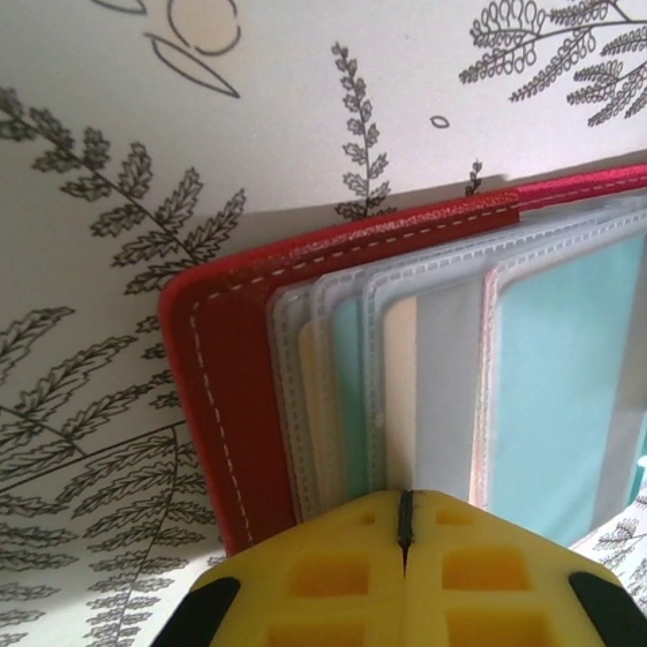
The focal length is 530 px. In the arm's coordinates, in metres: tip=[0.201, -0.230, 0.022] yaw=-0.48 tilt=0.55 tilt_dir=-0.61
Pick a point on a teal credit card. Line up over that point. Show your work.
Teal credit card: at (550, 378)
Where the gripper would land: (370, 474)
Offset right in the picture ≈ 0.034 m
Offset up in the picture ≈ 0.017 m
Picture right, in the arm's axes = (cos(yaw), sin(yaw)) = (cos(-0.48), sin(-0.48)) = (0.887, -0.462)
Picture up, in the arm's axes = (-sin(yaw), cos(yaw)) = (0.462, 0.887)
Move = offset right × picture right + offset up × picture up = 0.034 × (0.887, -0.462) + 0.017 × (0.462, 0.887) = (0.038, -0.001) m
Goal = tip + move = (0.201, -0.230) + (0.038, -0.001) = (0.239, -0.231) m
Distance to move = √(0.038² + (-0.001)²) = 0.038 m
Lined up before moving (within 0.02 m)? 0.038 ≥ 0.02, so no
